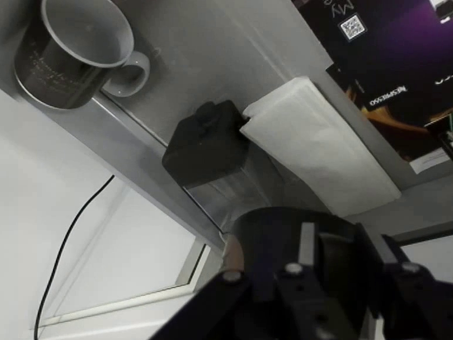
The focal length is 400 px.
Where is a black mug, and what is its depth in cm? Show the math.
Position in the image: (57, 60)
Edges: (18, 49), (133, 49)
Apparent span = 133 - 18 = 115 px
True span ≈ 11.3 cm
Distance from the camera = focal length × true span / apparent span = 400 × 11.3 / 115 = 39.3 cm
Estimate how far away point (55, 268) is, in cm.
94.7
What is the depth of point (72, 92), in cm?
42.2
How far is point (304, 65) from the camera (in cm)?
40.7
